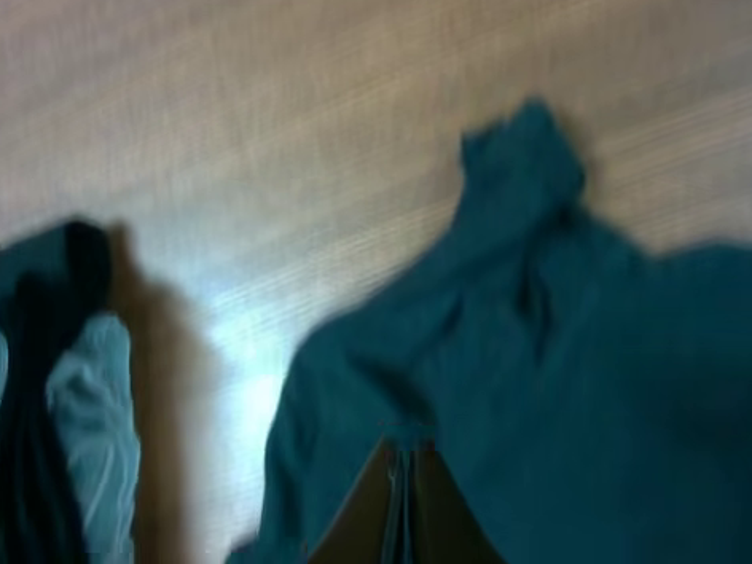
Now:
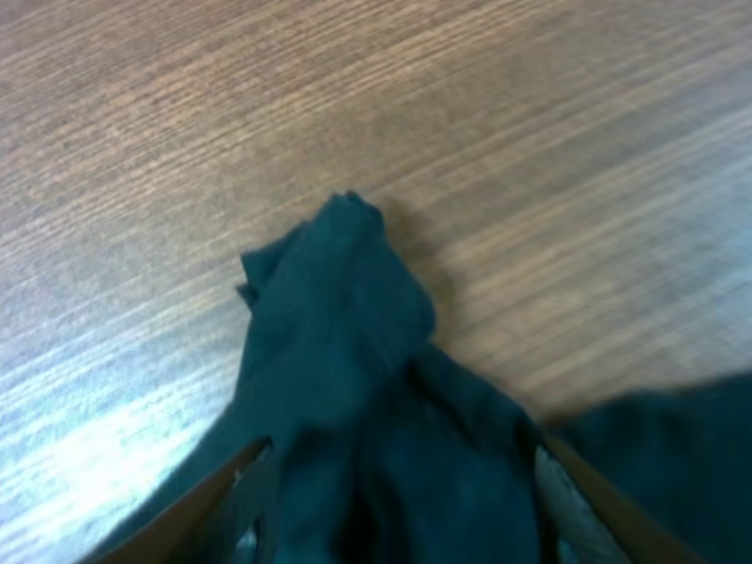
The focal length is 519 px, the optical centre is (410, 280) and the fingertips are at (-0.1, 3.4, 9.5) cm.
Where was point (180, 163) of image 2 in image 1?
[415, 73]
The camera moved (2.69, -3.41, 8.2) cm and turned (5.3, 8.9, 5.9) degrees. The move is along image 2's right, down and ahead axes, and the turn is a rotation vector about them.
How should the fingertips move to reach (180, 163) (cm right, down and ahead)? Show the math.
Same point in image 1: (415, 73)
Lens distortion: small
Corrected for the turn = (415, 73) rotated by (-5.3, -8.9, -5.9) degrees = (316, 129)
Parallax in x = 316 - 180 = 136 px
Pixels from centre = 316 - 410 = -94 px
Depth = (focal length × move right - pixels from centre × move ahead) / parallax = (519 × 2.69 - (-94) × 8.2) / 136 = (1396.11 - (-770.8)) / 136 = 2166.91 / 136 = 15.9 cm
Right of the camera = (x - centre x) × depth / focal length = (180 - 410) × 15.9 / 519 = -7.0 cm
Down from the camera = (y - centre y) × depth / focal length = (163 - 280) × 15.9 / 519 = -3.6 cm
From the fingertips = (right, down, depth) - fingertips = (-7.0, -3.6, 15.9) - (-0.1, 3.4, 9.5) = (-6.9, -7.0, 6.4) cm
If I closed now, would that point be between the fingertips? no
